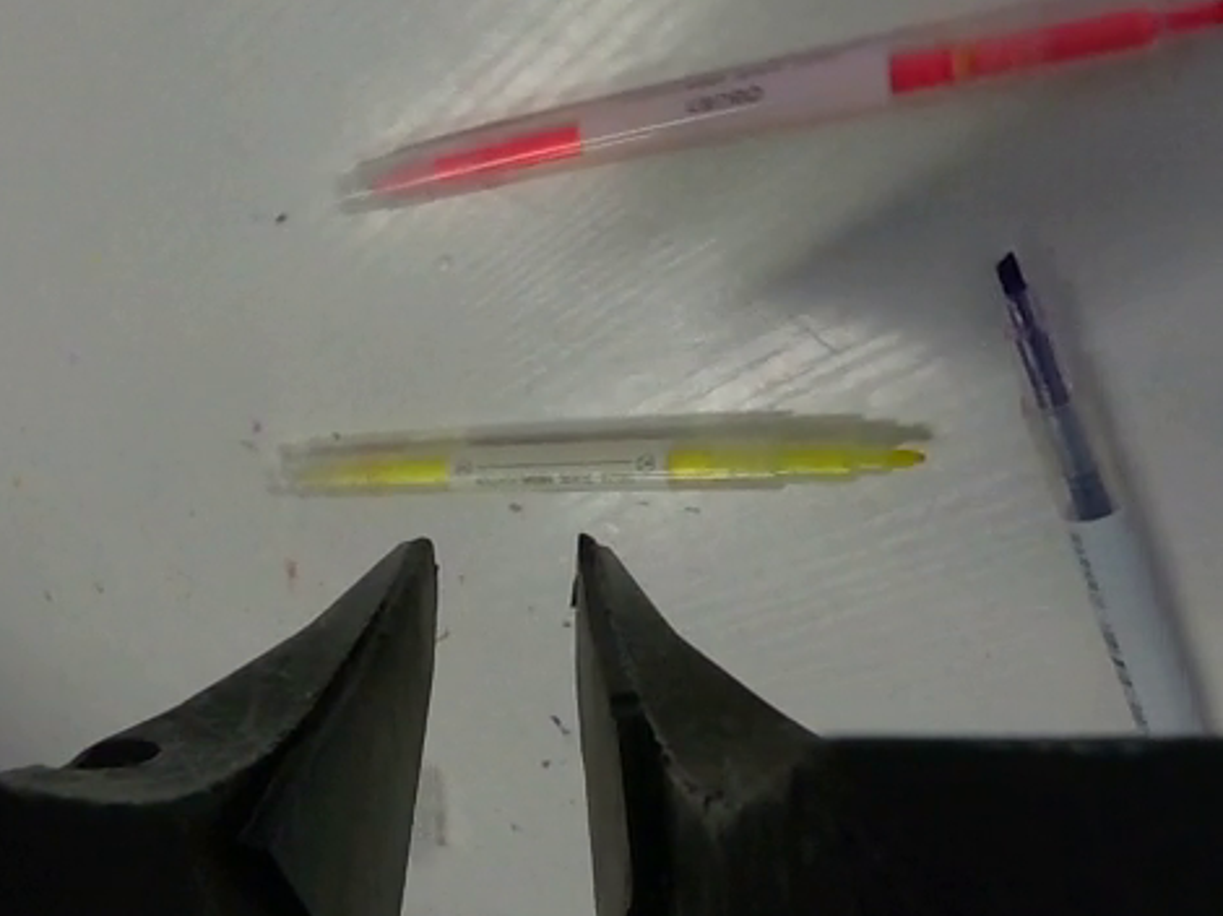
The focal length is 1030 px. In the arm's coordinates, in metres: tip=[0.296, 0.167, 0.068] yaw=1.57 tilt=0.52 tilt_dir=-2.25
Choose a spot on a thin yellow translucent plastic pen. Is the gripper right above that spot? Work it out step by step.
Thin yellow translucent plastic pen: pixel (722, 451)
Spot straight below the gripper: (642, 390)
Error right in the image ≈ 0.017 m
Error up in the image ≈ -0.010 m
Image right, in the arm's axes = (cos(yaw), sin(yaw)) = (cos(1.57), sin(1.57)) = (0.001, 1.000)
Image up, in the arm's axes = (-sin(yaw), cos(yaw)) = (-1.000, 0.001)
Move = error right × image right + error up × image up = 0.017 × (0.001, 1.000) + (-0.010) × (-1.000, 0.001) = (0.010, 0.017) m
Goal = tip + move = (0.296, 0.167) + (0.010, 0.017) = (0.306, 0.184) m
Distance to move = √(0.010² + 0.017²) = 0.01972 m
Lined up (within 0.02 m)? 0.01972 < 0.02, so yes
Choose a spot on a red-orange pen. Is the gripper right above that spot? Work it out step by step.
Red-orange pen: pixel (810, 87)
Spot straight below the gripper: (642, 390)
Error right in the image ≈ 0.025 m
Error up in the image ≈ 0.059 m
Image right, in the arm's axes = (cos(yaw), sin(yaw)) = (cos(1.57), sin(1.57)) = (0.001, 1.000)
Image up, in the arm's axes = (-sin(yaw), cos(yaw)) = (-1.000, 0.001)
Move = error right × image right + error up × image up = 0.025 × (0.001, 1.000) + 0.059 × (-1.000, 0.001) = (-0.059, 0.025) m
Goal = tip + move = (0.296, 0.167) + (-0.059, 0.025) = (0.237, 0.192) m
Distance to move = √((-0.059)² + 0.025²) = 0.064 m
Lined up (within 0.02 m)? 0.064 ≥ 0.02, so no
